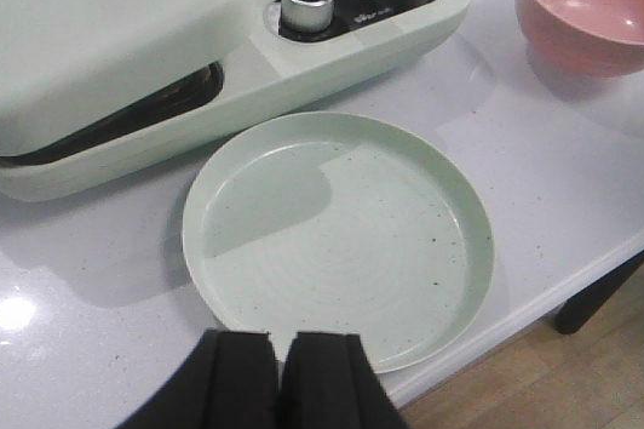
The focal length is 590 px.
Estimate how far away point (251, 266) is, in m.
0.350
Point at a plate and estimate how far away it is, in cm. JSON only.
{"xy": [334, 223], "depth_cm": 37.1}
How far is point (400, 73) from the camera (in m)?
0.457
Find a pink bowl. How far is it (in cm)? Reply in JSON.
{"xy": [616, 9], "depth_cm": 48.5}
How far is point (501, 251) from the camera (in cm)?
37.3
